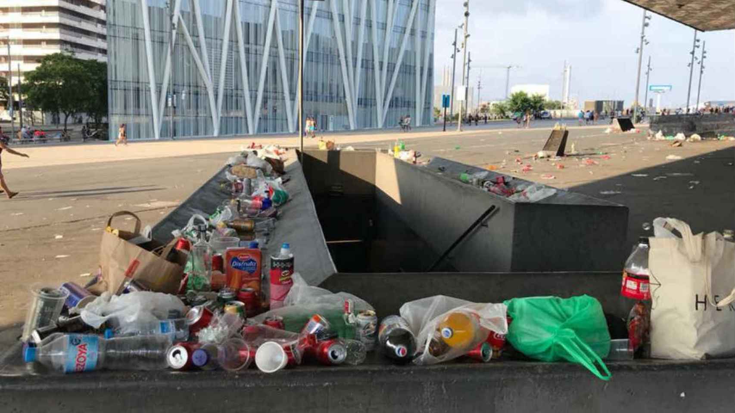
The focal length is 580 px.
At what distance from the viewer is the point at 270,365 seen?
7.80 feet

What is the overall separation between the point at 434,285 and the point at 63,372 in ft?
5.92

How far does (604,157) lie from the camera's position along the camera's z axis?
67.5 ft

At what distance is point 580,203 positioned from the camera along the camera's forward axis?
4.66 meters

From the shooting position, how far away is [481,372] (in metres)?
2.40

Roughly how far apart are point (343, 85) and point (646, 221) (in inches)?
1985

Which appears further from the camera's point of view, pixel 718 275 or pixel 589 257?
pixel 589 257

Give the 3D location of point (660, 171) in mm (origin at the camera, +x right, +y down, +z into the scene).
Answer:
(8114, -960, 16156)

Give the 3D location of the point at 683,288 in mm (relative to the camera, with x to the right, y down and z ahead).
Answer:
(1402, 365, 2586)

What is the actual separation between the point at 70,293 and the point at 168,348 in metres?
0.89

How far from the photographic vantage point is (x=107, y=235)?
3352 millimetres

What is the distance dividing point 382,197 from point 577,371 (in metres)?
9.08

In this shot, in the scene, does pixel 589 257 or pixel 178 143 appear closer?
pixel 589 257

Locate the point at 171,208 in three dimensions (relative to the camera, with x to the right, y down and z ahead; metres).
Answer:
(-3.67, 0.04, 10.94)

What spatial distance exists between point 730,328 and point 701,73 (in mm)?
88793

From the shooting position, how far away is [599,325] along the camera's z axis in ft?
8.74

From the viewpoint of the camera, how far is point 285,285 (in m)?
3.12

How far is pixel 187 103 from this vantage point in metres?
45.4

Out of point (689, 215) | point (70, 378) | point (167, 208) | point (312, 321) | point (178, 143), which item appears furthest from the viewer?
point (178, 143)

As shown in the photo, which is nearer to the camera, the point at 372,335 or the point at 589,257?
the point at 372,335

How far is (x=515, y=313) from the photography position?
9.32 feet

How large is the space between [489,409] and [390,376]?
1.42 ft

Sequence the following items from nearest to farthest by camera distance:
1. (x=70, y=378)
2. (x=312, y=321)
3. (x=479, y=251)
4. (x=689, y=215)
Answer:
(x=70, y=378), (x=312, y=321), (x=479, y=251), (x=689, y=215)
